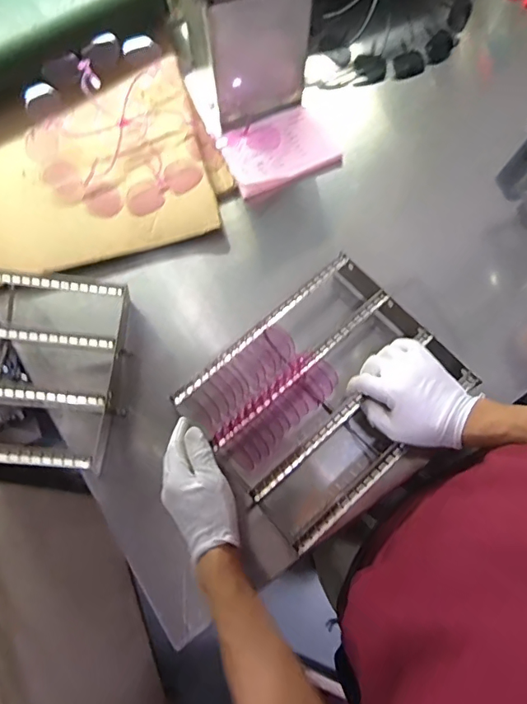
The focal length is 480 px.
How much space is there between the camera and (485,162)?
1.22m

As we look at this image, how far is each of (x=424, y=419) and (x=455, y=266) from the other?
105.3 centimetres

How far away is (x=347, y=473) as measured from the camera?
2.030 feet

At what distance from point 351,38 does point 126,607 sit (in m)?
1.20

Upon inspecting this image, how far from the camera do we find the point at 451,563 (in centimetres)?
34.2

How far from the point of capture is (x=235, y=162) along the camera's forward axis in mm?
755

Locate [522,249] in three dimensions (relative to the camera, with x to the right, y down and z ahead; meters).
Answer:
(0.711, -0.281, 1.306)

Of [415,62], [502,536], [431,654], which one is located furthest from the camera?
[415,62]

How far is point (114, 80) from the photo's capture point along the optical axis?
749 mm

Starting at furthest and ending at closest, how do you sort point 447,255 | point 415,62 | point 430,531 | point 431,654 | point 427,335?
point 447,255 → point 415,62 → point 427,335 → point 430,531 → point 431,654

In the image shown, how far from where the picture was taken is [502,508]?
1.180ft

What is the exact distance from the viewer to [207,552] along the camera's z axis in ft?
1.51

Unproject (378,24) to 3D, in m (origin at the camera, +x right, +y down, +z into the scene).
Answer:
(0.197, -0.560, 0.814)

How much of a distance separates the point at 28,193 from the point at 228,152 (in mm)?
314

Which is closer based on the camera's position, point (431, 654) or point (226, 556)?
point (431, 654)

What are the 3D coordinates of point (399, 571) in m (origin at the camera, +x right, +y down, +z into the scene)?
(0.112, 0.180, 0.391)

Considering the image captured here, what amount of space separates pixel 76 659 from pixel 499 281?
1.37 metres

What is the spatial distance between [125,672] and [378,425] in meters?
0.75

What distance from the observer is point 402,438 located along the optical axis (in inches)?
21.50

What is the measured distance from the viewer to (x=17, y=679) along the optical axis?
1.976ft

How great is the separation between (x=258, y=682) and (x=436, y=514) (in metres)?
0.21

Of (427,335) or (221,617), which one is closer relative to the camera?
(221,617)

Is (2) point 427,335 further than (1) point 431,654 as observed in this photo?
Yes
